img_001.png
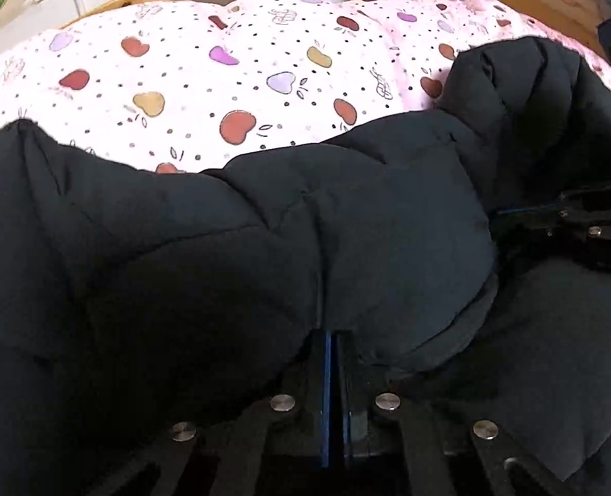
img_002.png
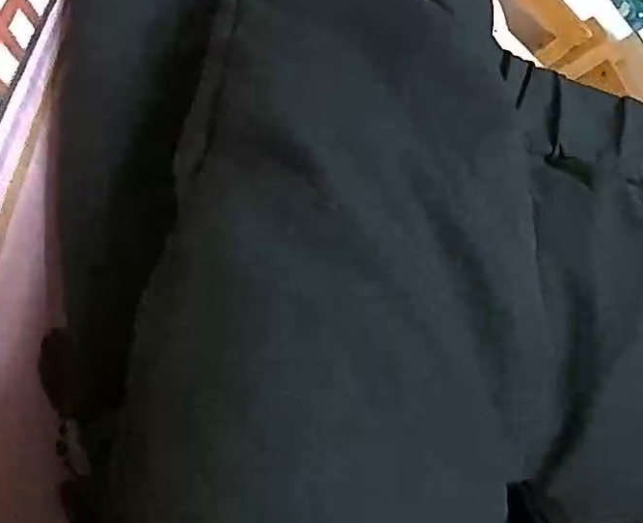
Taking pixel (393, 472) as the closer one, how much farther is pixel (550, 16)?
79.8 cm
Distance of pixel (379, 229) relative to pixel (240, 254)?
2.2 cm
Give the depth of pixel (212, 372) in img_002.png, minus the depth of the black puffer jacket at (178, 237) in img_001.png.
-2.3 cm
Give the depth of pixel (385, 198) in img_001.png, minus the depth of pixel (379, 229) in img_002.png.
3.0 cm
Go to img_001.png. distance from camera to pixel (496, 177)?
15.7 cm
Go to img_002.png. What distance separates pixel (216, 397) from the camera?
7.0 cm
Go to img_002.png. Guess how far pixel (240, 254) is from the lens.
7.8 cm
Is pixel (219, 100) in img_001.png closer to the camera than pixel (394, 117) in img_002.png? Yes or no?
no
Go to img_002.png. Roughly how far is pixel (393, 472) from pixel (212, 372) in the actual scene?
2.7 cm
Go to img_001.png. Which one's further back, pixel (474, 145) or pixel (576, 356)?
pixel (474, 145)
